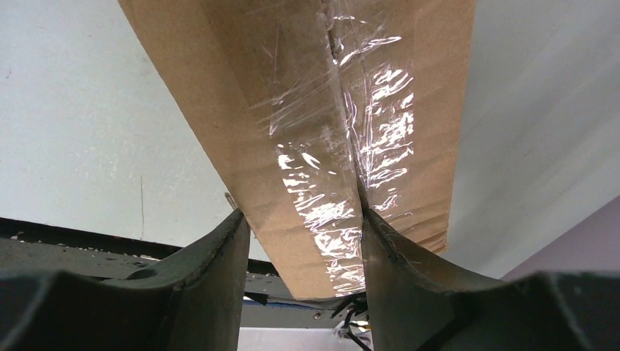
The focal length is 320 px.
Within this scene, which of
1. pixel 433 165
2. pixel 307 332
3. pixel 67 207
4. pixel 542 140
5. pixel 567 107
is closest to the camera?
pixel 433 165

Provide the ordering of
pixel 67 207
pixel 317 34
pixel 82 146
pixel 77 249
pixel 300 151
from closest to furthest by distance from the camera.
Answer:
pixel 317 34 < pixel 300 151 < pixel 82 146 < pixel 67 207 < pixel 77 249

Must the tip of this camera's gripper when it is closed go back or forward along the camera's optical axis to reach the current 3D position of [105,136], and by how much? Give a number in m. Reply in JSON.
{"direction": "forward", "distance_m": 0.066}

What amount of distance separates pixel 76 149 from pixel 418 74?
0.745 ft

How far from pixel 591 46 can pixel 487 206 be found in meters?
0.216

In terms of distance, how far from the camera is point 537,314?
39 millimetres

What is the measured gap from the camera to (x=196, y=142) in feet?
0.785

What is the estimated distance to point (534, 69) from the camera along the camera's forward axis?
0.951ft

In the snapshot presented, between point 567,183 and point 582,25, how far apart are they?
0.274m

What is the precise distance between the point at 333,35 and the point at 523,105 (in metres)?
0.308

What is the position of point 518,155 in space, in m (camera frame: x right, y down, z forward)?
(0.248, -0.025, 0.375)

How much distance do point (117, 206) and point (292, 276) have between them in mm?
176

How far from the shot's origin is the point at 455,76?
112 millimetres

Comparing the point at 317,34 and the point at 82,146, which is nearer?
the point at 317,34

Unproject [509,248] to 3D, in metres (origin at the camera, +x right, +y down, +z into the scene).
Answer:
(0.352, 0.128, 0.555)

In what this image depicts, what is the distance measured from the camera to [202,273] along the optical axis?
3.07 inches

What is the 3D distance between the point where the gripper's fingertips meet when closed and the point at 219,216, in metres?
0.172

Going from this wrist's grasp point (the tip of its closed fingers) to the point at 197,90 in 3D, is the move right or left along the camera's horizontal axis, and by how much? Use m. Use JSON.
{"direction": "left", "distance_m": 0.033}

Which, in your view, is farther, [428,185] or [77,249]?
[77,249]

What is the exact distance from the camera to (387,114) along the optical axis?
11.6cm

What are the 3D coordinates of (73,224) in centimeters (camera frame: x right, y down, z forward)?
(-19.6, 3.9, 25.5)

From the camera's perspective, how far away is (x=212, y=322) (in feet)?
0.278

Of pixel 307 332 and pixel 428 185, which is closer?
pixel 428 185

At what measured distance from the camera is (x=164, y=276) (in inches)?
2.81

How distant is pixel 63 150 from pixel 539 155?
48.7 centimetres

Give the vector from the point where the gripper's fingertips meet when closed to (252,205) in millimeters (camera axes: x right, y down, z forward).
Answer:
(-22, -5, -18)

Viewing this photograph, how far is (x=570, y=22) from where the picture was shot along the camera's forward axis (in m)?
0.267
